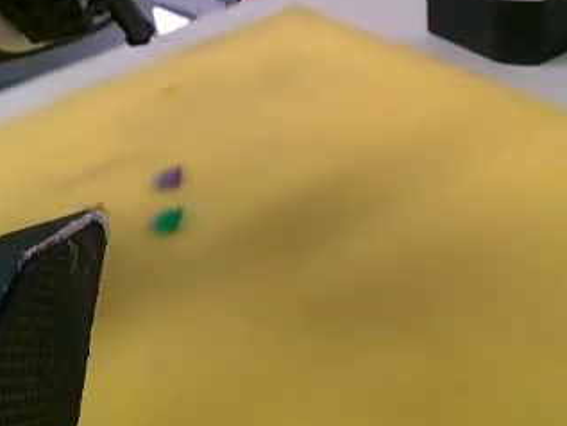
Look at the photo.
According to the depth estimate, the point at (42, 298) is 0.08 metres from the camera.
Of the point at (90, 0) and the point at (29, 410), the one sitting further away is the point at (90, 0).
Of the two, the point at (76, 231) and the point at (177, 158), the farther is the point at (177, 158).
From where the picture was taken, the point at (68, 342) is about 0.09 metres away.
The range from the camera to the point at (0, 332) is 0.07 metres.
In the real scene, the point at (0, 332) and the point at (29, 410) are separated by 0.01 metres, point to point.
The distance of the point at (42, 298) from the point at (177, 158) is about 0.38 metres.
